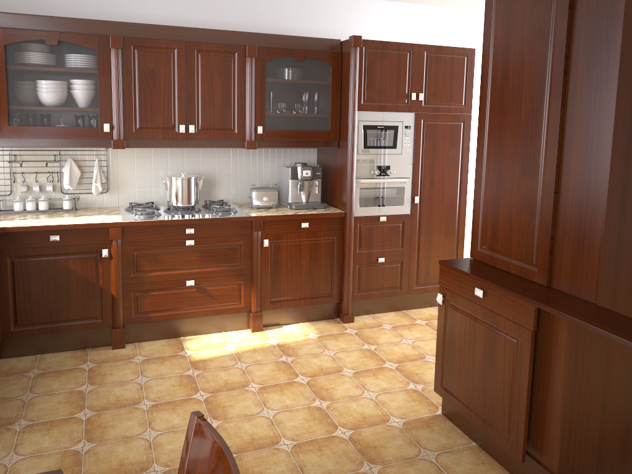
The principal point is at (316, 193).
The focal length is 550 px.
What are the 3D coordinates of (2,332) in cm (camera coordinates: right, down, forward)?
(-185, 82, 322)

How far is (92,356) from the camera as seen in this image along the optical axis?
332cm

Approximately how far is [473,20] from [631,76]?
308 cm

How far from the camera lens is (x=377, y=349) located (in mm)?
3522

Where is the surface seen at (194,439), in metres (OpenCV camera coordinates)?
(-0.21, 0.42, 0.93)

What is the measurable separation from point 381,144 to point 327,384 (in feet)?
5.78

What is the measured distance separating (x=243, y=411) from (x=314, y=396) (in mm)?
390

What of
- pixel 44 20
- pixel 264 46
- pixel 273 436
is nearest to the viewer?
pixel 273 436

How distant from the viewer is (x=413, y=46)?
3.96 meters

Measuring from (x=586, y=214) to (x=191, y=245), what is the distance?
2387 millimetres

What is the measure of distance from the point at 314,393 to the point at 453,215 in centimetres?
196

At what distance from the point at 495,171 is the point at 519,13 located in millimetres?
688

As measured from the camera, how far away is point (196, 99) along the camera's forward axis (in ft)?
11.7

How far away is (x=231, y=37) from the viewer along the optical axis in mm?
3617

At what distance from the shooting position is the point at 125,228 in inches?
134

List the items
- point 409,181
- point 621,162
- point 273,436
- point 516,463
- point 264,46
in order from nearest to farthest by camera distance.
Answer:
1. point 621,162
2. point 516,463
3. point 273,436
4. point 264,46
5. point 409,181

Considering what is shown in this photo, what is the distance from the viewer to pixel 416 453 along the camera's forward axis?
7.93 ft

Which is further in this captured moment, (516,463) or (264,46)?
(264,46)

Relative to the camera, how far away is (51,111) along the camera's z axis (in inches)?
129

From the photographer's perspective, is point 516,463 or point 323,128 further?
point 323,128

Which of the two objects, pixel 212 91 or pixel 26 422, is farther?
pixel 212 91

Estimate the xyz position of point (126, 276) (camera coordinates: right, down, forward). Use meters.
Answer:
(-1.19, 0.52, 3.44)

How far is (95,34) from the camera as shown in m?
3.32
